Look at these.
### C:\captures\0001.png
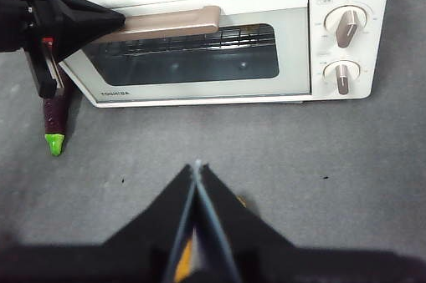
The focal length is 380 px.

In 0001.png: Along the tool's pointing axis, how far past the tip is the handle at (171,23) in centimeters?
23.9 centimetres
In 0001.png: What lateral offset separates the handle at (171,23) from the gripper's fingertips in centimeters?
2.5 centimetres left
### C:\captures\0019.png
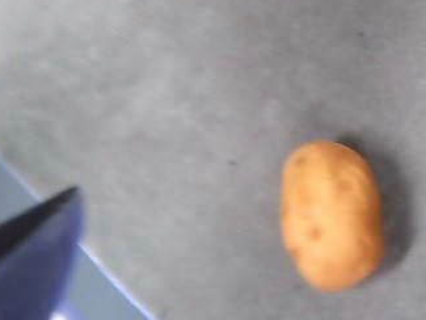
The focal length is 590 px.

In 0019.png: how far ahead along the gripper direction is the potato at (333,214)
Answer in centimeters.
17.7 centimetres
